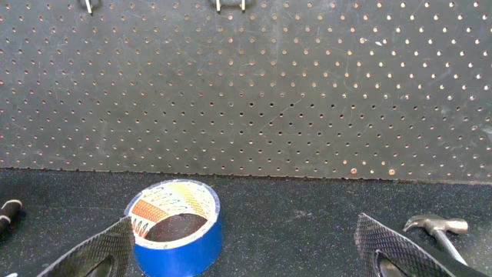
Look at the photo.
- Out of the tape roll at [178, 257] and the pegboard at [317, 88], which is farther from where the gripper's fingertips are?
= pegboard
- left or right: which way does the hammer at [436, 224] go to reach the tape roll at [178, 257]?
= left
- If you start at the hammer at [436, 224] and move toward the pegboard at [317, 88] in the picture, do you go down or up?
= up
- Moving 2.1 inches along the pointing direction, do the gripper's fingertips overshoot the hammer at [436, 224]?
= no
